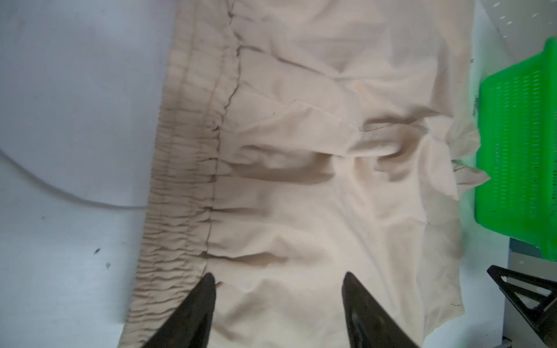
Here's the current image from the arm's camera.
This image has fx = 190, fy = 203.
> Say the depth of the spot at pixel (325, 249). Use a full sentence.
The z-distance from the camera to the spot at pixel (325, 249) is 181 mm.
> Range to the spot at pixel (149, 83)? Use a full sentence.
The camera depth at the spot at pixel (149, 83) is 145 mm.
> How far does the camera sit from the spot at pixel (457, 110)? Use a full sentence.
Judging by eye, the spot at pixel (457, 110) is 379 mm from the camera.
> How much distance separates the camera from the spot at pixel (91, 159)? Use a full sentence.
From the lens, the spot at pixel (91, 159) is about 130 mm away.
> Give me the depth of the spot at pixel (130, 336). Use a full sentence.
The distance between the lens and the spot at pixel (130, 336) is 138 mm.
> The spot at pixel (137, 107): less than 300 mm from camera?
Yes
